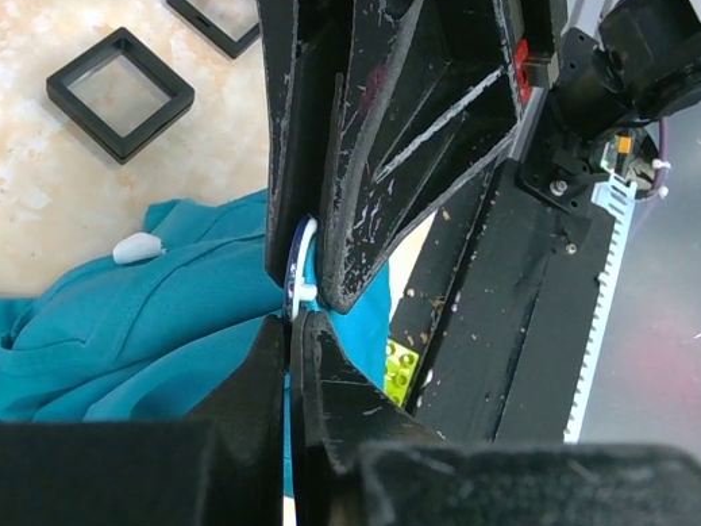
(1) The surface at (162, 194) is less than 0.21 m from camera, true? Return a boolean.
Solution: false
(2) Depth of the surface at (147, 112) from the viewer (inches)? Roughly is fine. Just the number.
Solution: 16
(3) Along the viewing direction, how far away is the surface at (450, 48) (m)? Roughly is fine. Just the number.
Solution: 0.16
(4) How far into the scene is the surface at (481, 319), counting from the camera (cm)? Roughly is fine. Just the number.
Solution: 45
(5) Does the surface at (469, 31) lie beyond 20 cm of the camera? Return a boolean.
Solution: false
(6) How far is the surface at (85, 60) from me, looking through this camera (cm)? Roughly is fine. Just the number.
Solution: 37
